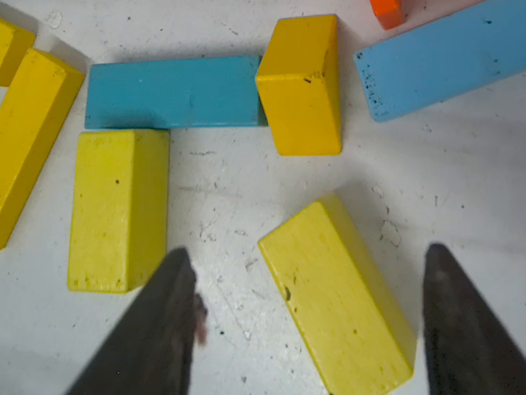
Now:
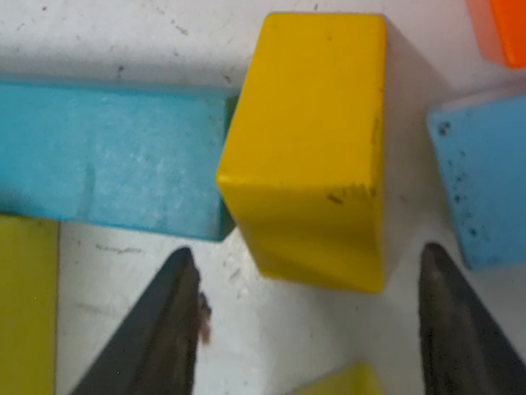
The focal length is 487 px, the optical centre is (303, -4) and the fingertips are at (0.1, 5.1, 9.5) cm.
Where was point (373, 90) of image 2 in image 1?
[327, 39]
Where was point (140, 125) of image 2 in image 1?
[216, 73]
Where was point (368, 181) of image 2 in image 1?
[321, 70]
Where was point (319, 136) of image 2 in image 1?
[301, 59]
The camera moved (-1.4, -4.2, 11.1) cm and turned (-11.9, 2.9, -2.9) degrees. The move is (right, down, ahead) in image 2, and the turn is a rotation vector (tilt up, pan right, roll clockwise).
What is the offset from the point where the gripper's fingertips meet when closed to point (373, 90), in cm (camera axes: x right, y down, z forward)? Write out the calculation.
Same point in image 1: (327, 39)
Lens distortion: small
With the camera's turn undone = (327, 39) rotated by (11.9, -2.9, 2.9) degrees = (303, -62)
Disparity in y = -62 − 90 = -152 px
Pixels from centre = -62 − (-4) = -58 px
Depth = (focal length × move down − pixels from centre × move ahead) ÷ disparity = (487 × (-4.2) − (-58) × 11.1) ÷ (-152) = (-2045.4 − (-643.8)) ÷ (-152) = -1401.6 ÷ (-152) = 9.2 cm
Right of the camera = (x − centre x) × depth ÷ focal length = (373 − 303) × 9.2 ÷ 487 = 1.3 cm
Down from the camera = (y − centre y) × depth ÷ focal length = (90 − (-4)) × 9.2 ÷ 487 = 1.8 cm
Offset = (right, down, depth) − fingertips = (1.3, 1.8, 9.2) − (0.1, 5.1, 9.5) = (1.2, -3.3, -0.3) cm
Between the fingers? no
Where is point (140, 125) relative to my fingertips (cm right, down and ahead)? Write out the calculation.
Same point in image 1: (216, 73)
Lens distortion: small
With the camera's turn undone = (216, 73) rotated by (11.9, -2.9, 2.9) degrees = (190, -34)
Disparity in y = -34 − 125 = -159 px
Pixels from centre = -34 − (-4) = -30 px
Depth = (focal length × move down − pixels from centre × move ahead) ÷ disparity = (487 × (-4.2) − (-30) × 11.1) ÷ (-159) = (-2045.4 − (-333)) ÷ (-159) = -1712.4 ÷ (-159) = 10.8 cm
Right of the camera ≈ -3.6 cm
Down from the camera ≈ 2.7 cm
Offset = (right, down, depth) − fingertips = (-3.6, 2.7, 10.8) − (0.1, 5.1, 9.5) = (-3.7, -2.4, 1.3) cm
Between the fingers? no
